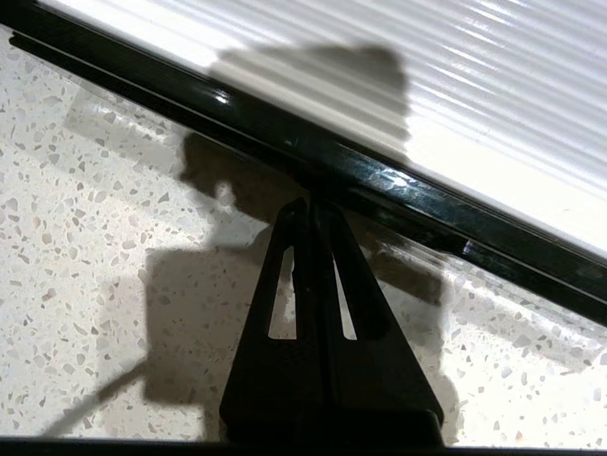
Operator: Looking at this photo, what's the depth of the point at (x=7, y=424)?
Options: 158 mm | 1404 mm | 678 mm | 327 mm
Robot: 158 mm
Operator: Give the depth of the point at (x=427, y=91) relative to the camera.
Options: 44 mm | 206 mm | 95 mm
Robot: 95 mm
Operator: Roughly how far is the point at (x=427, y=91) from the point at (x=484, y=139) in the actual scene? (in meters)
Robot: 0.017 m
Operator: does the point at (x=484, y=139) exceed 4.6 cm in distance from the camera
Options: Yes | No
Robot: Yes
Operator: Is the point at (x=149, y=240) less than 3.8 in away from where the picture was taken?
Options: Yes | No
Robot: No
